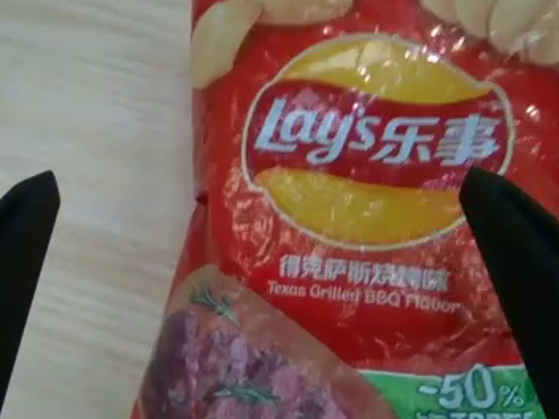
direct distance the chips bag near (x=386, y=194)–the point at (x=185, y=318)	7.6 centimeters
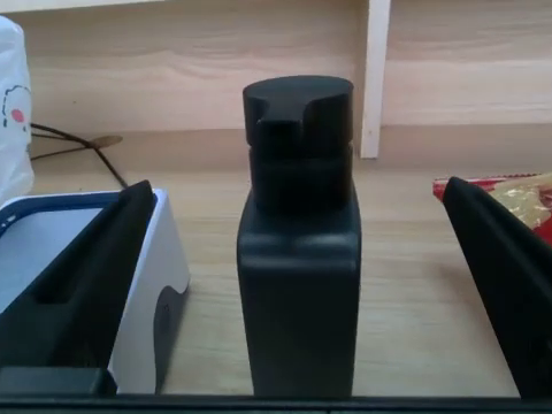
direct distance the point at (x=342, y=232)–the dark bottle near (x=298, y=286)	1.7 centimeters
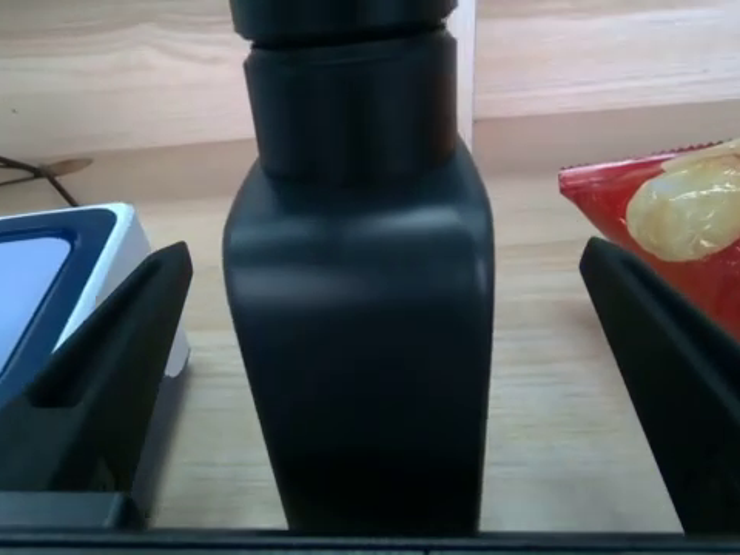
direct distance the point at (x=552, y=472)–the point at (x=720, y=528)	7.7 centimeters
